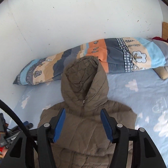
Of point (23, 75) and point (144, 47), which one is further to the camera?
point (23, 75)

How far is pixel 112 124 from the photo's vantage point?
7.5 centimetres

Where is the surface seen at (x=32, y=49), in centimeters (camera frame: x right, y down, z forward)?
(-79.4, -55.3, 96.4)

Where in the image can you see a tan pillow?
(162, 73)

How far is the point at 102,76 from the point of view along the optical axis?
14.29 inches

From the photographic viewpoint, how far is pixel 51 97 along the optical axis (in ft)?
1.821

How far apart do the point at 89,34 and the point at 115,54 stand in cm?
49.0

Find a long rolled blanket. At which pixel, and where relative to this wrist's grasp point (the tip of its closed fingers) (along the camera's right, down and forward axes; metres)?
[110,56], offset (0.178, -0.230, 0.371)

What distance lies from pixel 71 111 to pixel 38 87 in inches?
20.82

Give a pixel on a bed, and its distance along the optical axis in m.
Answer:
(142,98), 0.339 m

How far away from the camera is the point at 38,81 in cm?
68.7

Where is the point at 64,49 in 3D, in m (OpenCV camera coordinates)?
(-0.253, -0.455, 0.949)

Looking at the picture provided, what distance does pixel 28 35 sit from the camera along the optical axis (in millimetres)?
794

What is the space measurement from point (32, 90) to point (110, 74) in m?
0.776

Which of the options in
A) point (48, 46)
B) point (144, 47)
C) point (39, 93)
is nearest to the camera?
point (144, 47)

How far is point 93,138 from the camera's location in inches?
10.02

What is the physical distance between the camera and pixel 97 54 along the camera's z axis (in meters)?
0.525

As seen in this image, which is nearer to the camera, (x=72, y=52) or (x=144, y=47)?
(x=144, y=47)

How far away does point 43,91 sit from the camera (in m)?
0.639

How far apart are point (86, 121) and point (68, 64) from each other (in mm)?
311

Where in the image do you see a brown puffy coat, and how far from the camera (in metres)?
(84, 124), 0.316 metres
